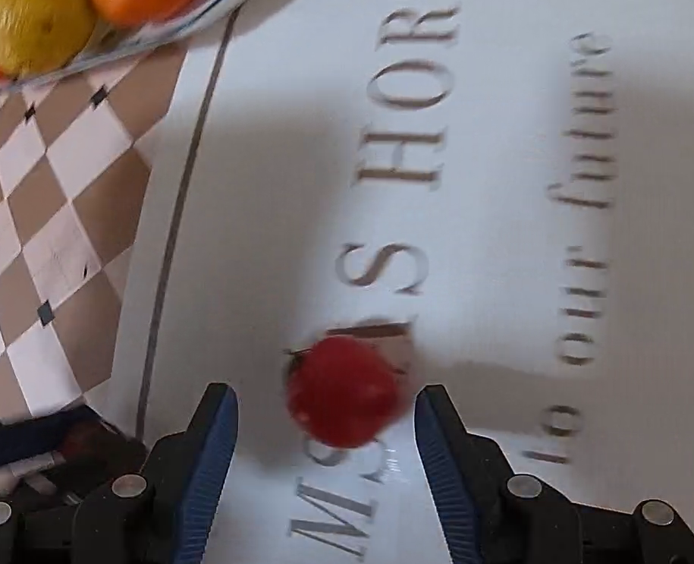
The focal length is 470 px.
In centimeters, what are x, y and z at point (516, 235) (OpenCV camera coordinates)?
(5.4, -1.5, 14.2)

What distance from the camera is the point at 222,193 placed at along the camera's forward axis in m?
0.184

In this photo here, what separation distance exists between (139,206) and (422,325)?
141mm

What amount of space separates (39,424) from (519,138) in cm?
18.3

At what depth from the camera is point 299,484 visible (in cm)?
15.7

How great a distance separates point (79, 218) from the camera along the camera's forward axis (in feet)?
0.716

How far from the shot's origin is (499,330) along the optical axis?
0.460 feet

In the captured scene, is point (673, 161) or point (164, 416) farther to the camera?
point (164, 416)

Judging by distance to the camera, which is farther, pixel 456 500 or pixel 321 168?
pixel 321 168

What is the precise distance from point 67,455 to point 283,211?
11.7 centimetres

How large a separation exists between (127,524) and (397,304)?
4.28 inches

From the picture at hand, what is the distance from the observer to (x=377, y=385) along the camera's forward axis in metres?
0.137

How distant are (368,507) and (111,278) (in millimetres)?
154

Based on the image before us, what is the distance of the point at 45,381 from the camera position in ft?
0.710

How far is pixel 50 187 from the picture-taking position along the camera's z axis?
23.4cm

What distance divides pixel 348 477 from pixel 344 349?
0.049 m

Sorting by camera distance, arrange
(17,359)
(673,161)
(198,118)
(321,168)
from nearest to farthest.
(673,161) → (321,168) → (198,118) → (17,359)

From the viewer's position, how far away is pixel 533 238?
14.0 centimetres

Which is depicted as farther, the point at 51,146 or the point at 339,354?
the point at 51,146

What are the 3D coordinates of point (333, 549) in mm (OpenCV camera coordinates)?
(-4, 96, 150)

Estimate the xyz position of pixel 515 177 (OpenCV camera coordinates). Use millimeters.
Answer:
(55, -34, 143)

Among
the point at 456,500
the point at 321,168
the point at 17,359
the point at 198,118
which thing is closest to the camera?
the point at 456,500

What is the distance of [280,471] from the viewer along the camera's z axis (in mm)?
161
